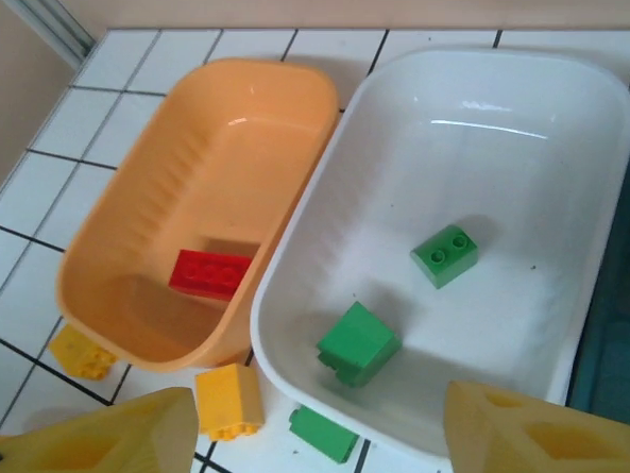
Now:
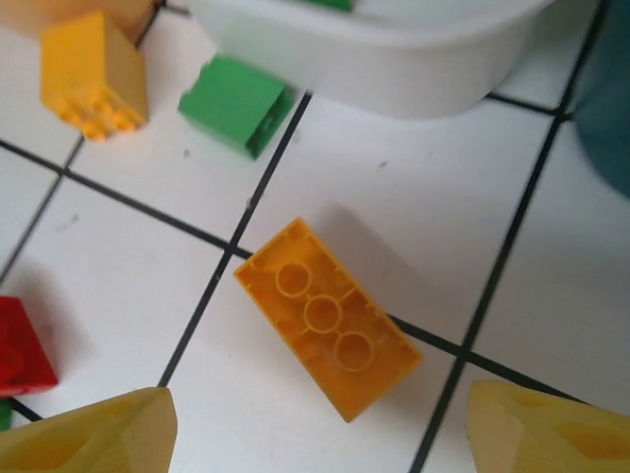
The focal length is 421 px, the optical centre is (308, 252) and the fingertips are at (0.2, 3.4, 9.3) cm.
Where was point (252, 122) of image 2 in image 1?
[340, 452]
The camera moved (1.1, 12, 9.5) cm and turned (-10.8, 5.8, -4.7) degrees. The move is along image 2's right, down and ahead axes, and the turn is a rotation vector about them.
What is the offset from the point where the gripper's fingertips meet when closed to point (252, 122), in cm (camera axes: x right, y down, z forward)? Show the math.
Match in image 1: (340, 452)
Lens distortion: small
Corrected for the turn = (340, 452) rotated by (10.8, -5.8, 4.7) degrees = (284, 362)
Parallax in y = 362 − 122 = 240 px
Pixels from centre = 362 − 252 = 110 px
Depth = (focal length × move down − pixels from centre × move ahead) ÷ parallax = (421 × 12 − 110 × 9.5) ÷ 240 = (5052 − 1045) ÷ 240 = 4007 ÷ 240 = 16.7 cm
Right of the camera = (x − centre x) × depth ÷ focal length = (252 − 308) × 16.7 ÷ 421 = -2.2 cm
Down from the camera = (y − centre y) × depth ÷ focal length = (122 − 252) × 16.7 ÷ 421 = -5.2 cm
From the fingertips = (right, down, depth) − fingertips = (-2.2, -5.2, 16.7) − (0.2, 3.4, 9.3) = (-2.4, -8.6, 7.4) cm
Would closing now pinch that exact spot? no
